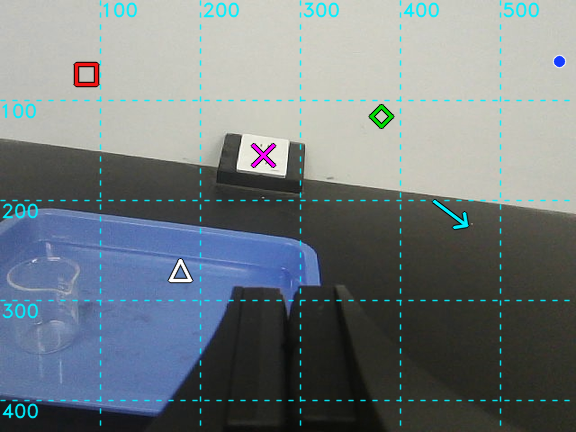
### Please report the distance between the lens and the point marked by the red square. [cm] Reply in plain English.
Close to 77.4cm.

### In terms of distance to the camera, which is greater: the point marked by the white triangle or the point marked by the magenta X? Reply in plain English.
The point marked by the magenta X is farther.

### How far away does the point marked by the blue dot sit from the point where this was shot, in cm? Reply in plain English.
Approximately 76.9cm.

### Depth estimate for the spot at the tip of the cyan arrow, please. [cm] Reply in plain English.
Looks like 72.3cm.

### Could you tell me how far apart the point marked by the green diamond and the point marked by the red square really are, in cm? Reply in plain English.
It's about 51.7cm.

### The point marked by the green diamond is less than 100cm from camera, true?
yes

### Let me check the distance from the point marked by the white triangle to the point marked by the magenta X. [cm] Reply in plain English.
Close to 33.9cm.

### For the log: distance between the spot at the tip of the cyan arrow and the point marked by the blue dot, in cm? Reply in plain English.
Straight line: 33.0cm.

